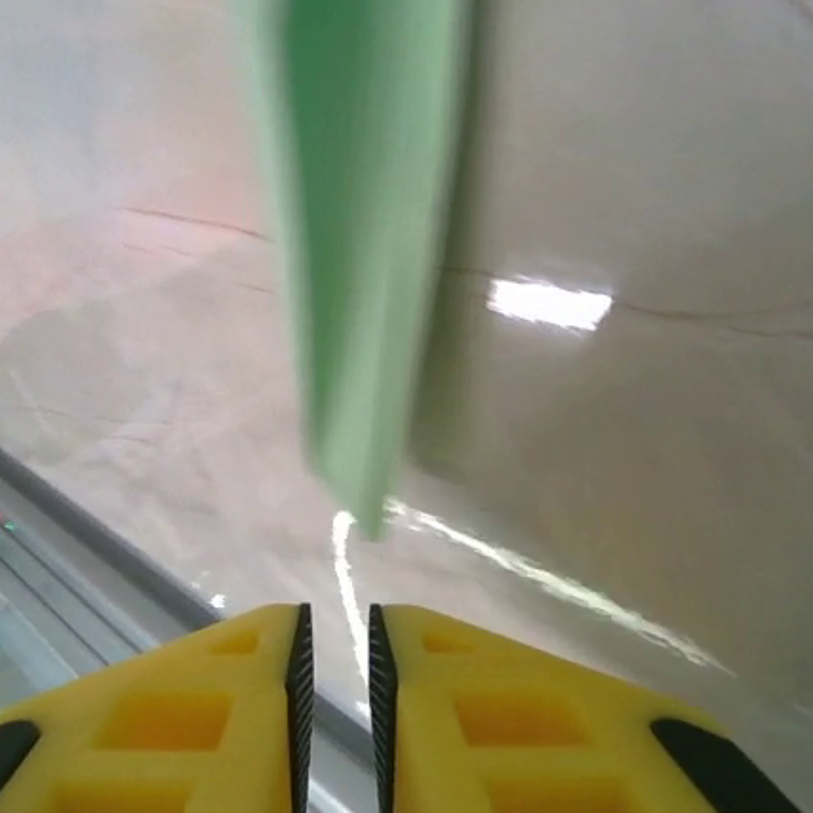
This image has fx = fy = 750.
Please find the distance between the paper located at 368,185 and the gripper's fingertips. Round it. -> I'd put it at 6 cm.
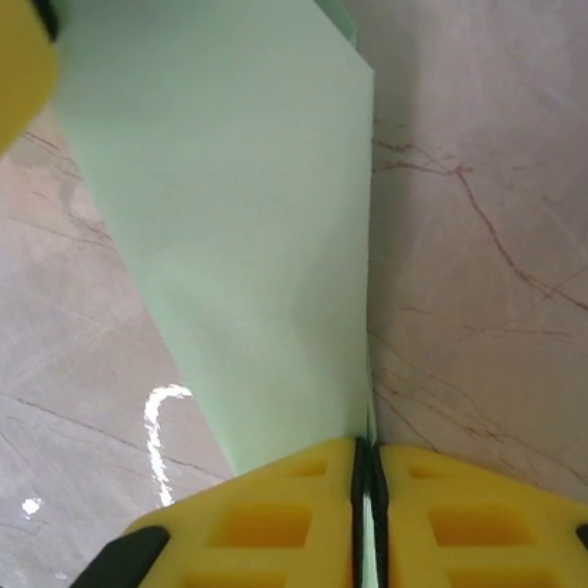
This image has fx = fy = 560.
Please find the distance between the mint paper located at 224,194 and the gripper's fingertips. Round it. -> I'd put it at 5 cm.
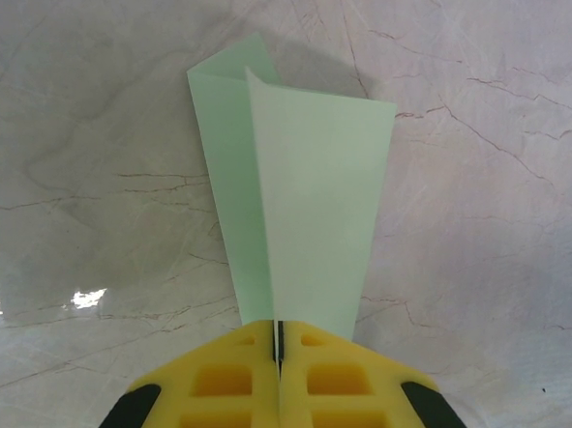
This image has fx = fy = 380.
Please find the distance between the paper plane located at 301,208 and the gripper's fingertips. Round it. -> I'd put it at 5 cm.
